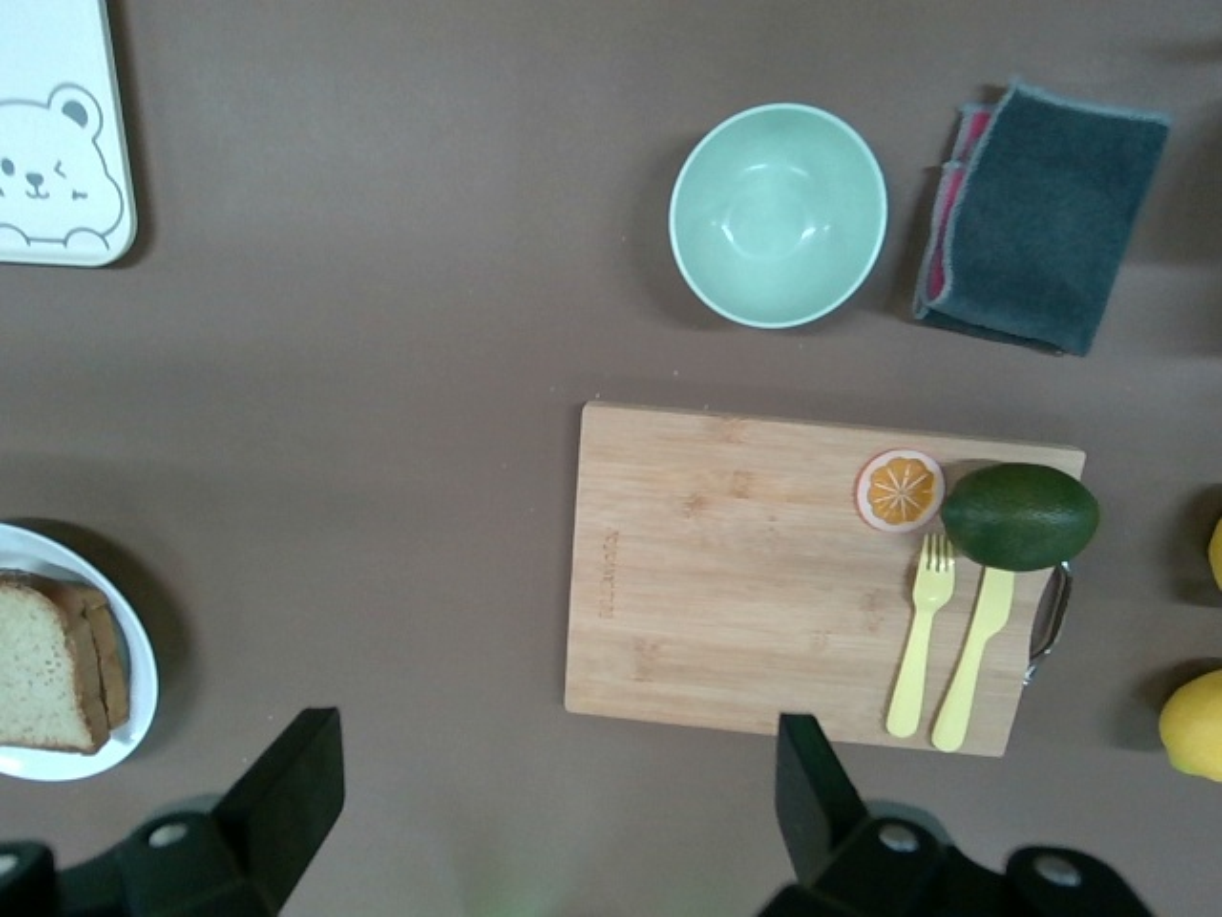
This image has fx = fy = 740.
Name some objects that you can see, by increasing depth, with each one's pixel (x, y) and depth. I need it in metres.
dark teal towel: [1041, 193], 0.434 m
green avocado: [1011, 516], 0.435 m
mint green bowl: [779, 213], 0.455 m
white bear tray: [65, 178], 0.489 m
orange slice: [900, 490], 0.491 m
yellow fork: [934, 585], 0.504 m
yellow knife: [991, 614], 0.513 m
wooden cutting board: [728, 574], 0.523 m
bread slice: [50, 677], 0.532 m
white plate: [20, 549], 0.541 m
bread slice: [115, 688], 0.565 m

